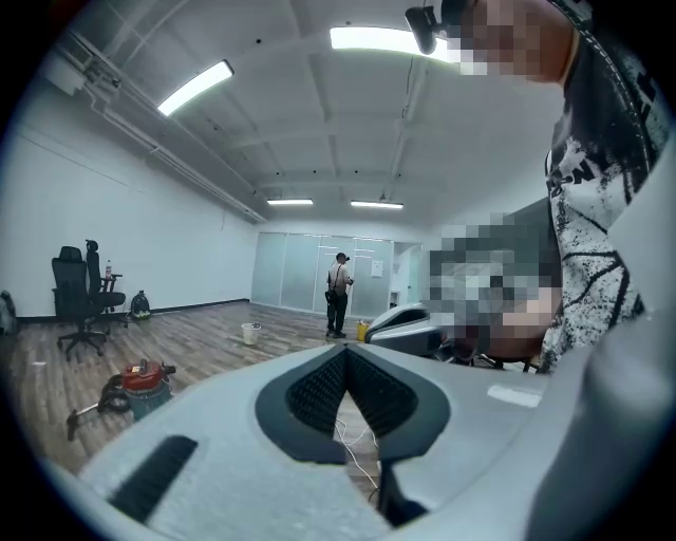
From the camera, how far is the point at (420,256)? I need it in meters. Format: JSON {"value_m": 4.531}
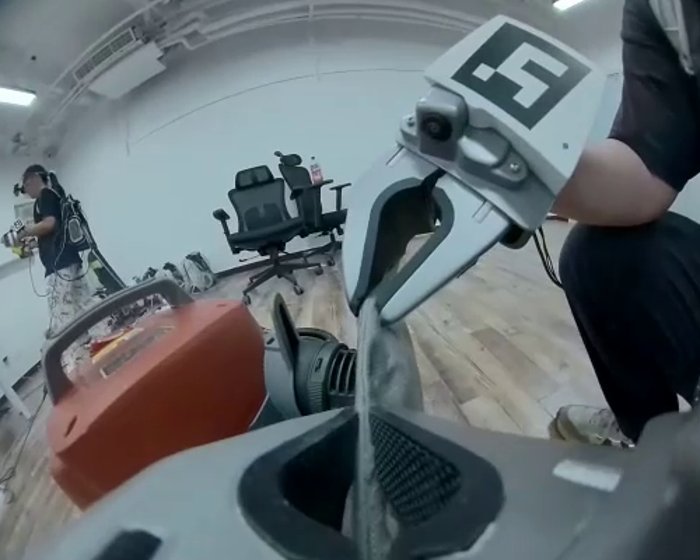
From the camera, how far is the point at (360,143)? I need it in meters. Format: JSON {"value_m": 2.276}
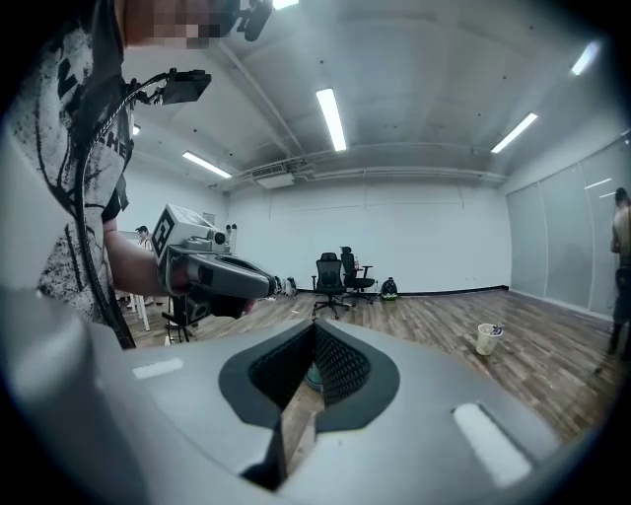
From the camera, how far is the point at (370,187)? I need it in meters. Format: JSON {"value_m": 3.356}
